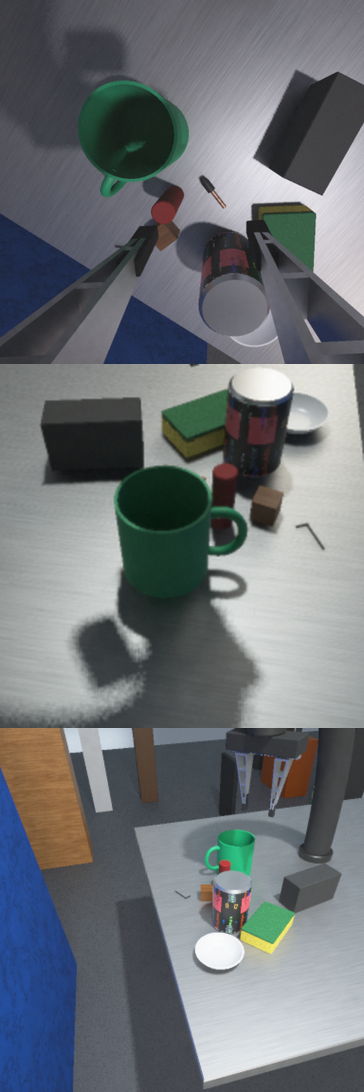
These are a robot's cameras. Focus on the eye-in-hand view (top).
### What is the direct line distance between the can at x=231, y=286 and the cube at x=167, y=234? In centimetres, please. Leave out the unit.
11.5

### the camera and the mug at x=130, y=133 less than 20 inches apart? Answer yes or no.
yes

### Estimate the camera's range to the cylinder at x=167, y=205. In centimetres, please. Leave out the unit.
25.6

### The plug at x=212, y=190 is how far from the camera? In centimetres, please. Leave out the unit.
31.2

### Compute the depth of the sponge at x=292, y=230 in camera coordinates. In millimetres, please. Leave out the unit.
285

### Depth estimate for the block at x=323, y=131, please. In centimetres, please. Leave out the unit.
22.2

